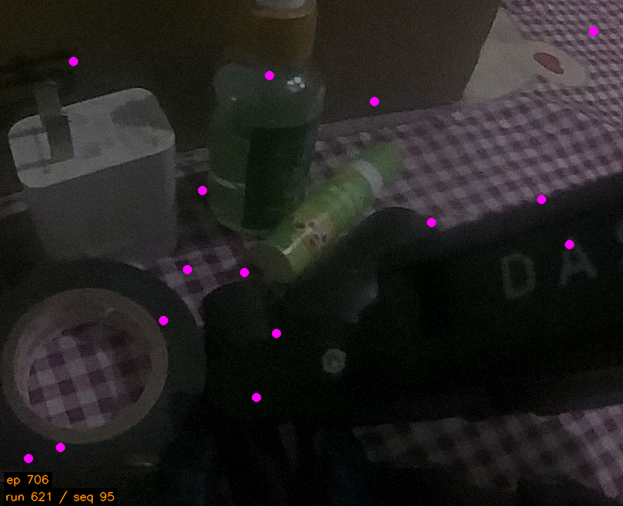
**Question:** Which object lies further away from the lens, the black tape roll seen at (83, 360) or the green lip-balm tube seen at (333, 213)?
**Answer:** the green lip-balm tube

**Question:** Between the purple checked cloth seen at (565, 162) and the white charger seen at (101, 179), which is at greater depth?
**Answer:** the purple checked cloth

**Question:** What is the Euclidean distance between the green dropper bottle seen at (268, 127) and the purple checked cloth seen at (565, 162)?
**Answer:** roughly 0.15 m

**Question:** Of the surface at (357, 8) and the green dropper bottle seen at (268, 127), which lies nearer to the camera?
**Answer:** the green dropper bottle seen at (268, 127)

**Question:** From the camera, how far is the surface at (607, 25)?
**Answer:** roughly 0.34 m

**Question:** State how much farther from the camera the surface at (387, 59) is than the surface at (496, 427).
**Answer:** roughly 0.04 m

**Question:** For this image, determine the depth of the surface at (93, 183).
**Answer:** roughly 0.16 m

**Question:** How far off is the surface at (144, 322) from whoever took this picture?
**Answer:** roughly 0.17 m

